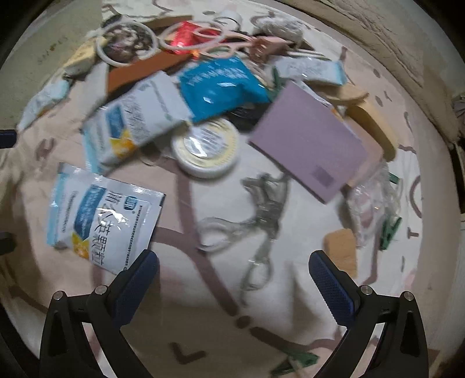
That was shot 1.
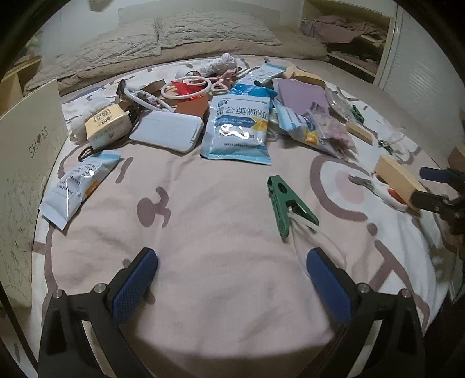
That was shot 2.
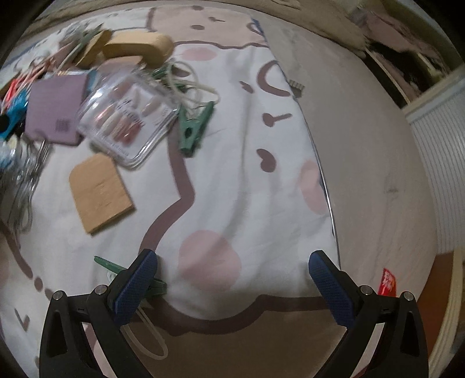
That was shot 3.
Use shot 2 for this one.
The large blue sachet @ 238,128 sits 162 mm from the camera.
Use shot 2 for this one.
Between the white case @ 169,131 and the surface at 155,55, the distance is 693 mm.
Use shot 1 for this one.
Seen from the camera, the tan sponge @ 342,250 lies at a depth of 131 mm.
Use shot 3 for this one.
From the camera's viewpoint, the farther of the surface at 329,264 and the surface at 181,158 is the surface at 181,158.
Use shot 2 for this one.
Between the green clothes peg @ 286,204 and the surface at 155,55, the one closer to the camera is the green clothes peg @ 286,204.
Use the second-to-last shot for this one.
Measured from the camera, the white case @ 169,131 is 160 mm away.
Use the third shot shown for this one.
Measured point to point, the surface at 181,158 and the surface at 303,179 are 95 mm apart.
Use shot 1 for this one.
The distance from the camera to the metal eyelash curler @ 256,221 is 119 mm.
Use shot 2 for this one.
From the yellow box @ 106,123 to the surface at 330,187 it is 235 mm.
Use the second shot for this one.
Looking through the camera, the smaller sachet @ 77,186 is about 114 mm away.
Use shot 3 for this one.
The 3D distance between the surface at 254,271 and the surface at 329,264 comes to 48 mm.
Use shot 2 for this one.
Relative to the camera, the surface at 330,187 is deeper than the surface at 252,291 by 55 mm.
